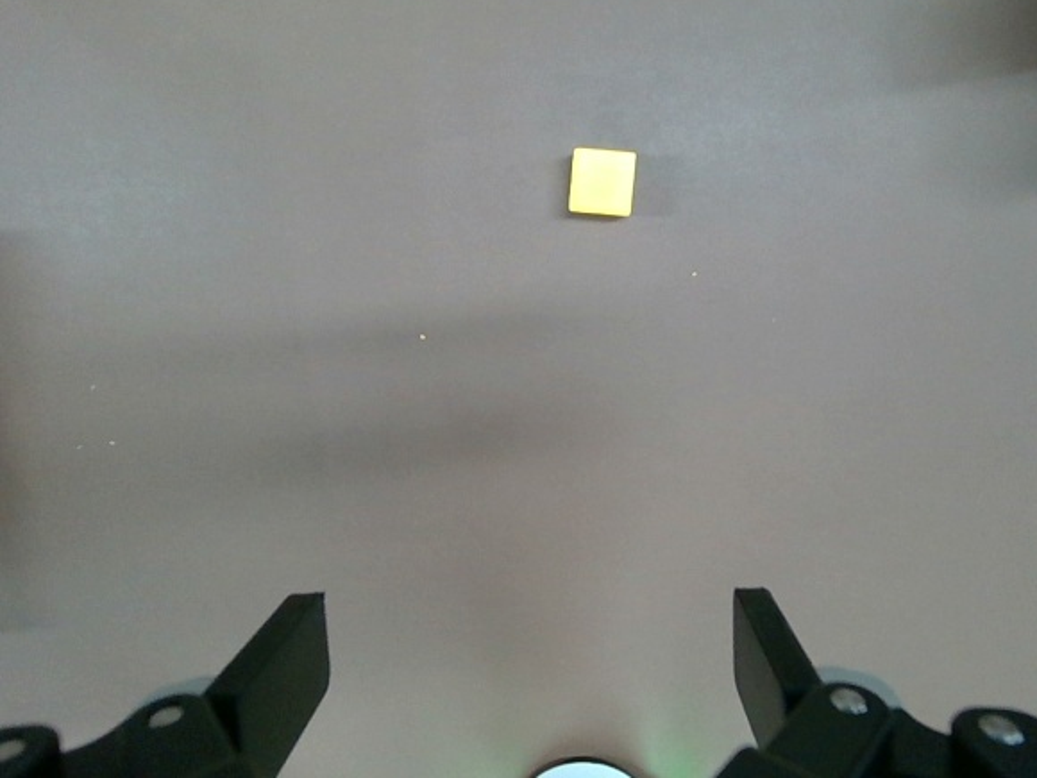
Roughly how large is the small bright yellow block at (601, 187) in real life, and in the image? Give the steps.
Physical span: about 5.1 cm
Opposite edges: (599, 215), (605, 149)
Span in pixels = sqrt((605 - 599)^2 + (215 - 149)^2) = 66 px
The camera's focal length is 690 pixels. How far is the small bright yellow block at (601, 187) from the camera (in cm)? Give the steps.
Distance from the camera = focal length * physical span / span in pixels = 690 * 5.1 / 66 = 53.3 cm
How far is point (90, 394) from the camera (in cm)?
63.6
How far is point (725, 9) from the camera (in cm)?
56.1
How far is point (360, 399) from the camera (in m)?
0.633
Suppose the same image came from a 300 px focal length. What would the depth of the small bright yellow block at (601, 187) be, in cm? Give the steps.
Distance from the camera = focal length * physical span / span in pixels = 300 * 5.1 / 66 = 23.2 cm
